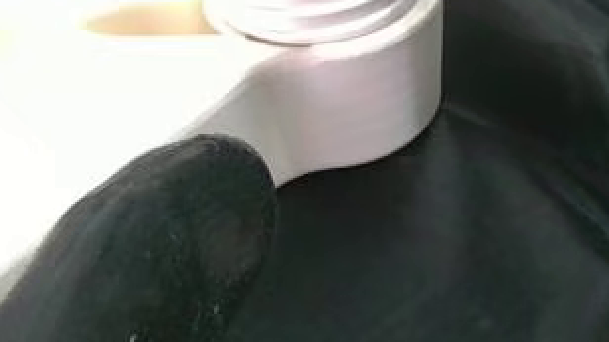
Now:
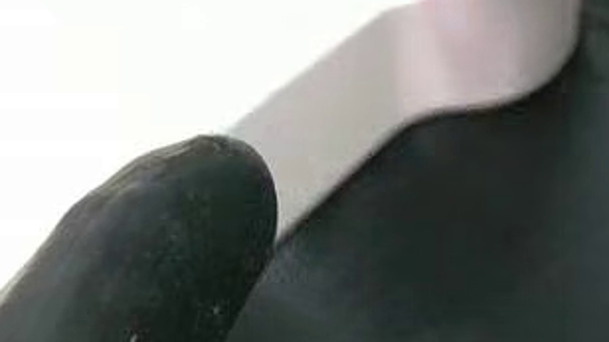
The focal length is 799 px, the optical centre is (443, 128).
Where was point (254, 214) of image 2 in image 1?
on the gripper
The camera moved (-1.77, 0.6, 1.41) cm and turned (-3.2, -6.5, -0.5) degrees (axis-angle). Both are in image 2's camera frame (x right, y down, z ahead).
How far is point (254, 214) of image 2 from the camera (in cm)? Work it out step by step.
Same point in image 1: it moves with the camera, so can't triangulate
Depth ≈ 9.2 cm
